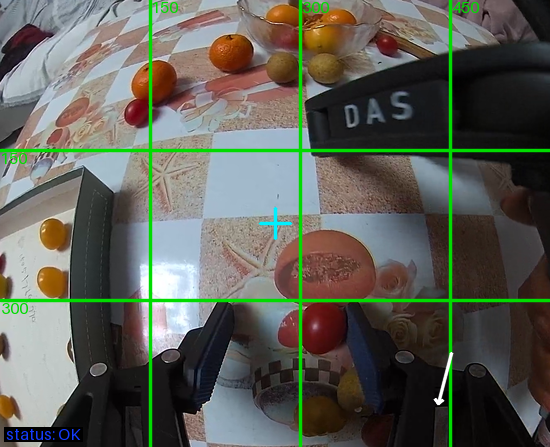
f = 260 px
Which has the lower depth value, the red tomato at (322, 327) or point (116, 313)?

red tomato at (322, 327)

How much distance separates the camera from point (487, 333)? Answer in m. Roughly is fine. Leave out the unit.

0.11

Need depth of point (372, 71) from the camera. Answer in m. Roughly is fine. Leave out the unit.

0.19

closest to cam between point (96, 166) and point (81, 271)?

point (81, 271)

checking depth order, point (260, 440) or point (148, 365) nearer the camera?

point (148, 365)

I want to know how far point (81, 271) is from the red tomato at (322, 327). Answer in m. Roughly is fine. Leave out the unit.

0.13

